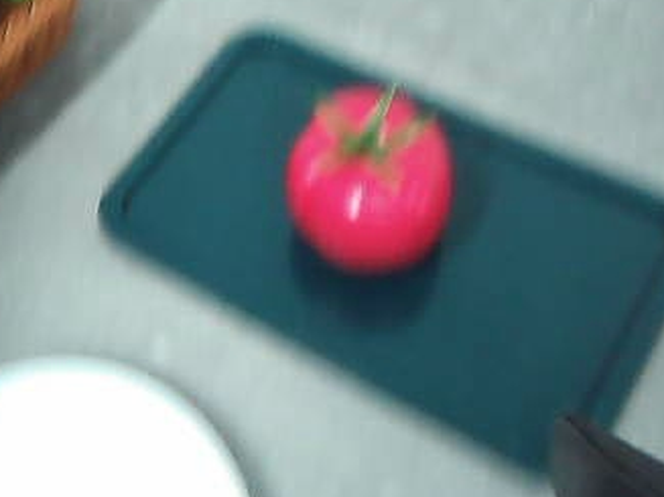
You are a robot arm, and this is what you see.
Could you work out the distance between the tray at (543, 293) and the tomato at (368, 179) in inches? Round it. Format: JSON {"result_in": 4}
How wide is the tomato, for grasping purposes in inches? Round it. Format: JSON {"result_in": 3}
